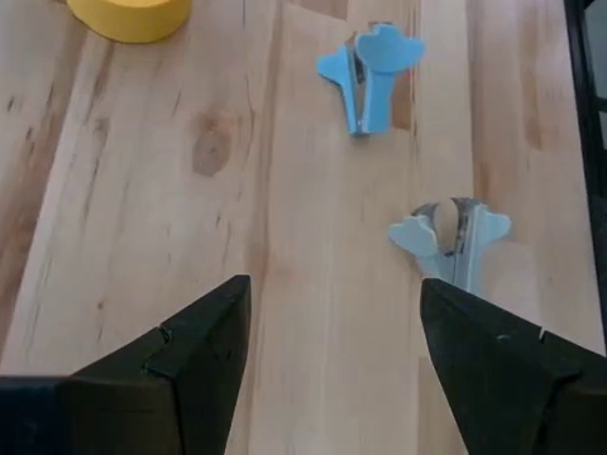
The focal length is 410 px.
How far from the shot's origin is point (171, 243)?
185 millimetres

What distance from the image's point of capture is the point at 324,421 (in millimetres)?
187

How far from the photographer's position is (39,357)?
0.158 metres

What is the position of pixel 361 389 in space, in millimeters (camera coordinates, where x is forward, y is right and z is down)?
(196, 28, 78)

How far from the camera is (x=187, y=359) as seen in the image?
2.51 inches

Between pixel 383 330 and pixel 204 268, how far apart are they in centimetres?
9.5

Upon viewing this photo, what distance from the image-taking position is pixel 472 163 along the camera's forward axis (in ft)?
0.833

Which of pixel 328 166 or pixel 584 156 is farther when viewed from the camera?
pixel 584 156

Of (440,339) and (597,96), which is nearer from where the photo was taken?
(440,339)

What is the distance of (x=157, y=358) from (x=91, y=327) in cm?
12.3

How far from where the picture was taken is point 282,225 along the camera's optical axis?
0.669 feet

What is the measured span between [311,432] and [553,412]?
0.145m

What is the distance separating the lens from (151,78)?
7.90 inches

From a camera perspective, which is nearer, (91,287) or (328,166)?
(91,287)

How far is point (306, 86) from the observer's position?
0.229m

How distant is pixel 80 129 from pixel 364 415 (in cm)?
18.7

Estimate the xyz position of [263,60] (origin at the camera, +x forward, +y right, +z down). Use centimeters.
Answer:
(22.4, -2.2, -9.2)

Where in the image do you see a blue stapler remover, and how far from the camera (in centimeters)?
[367, 76], 20.3 centimeters
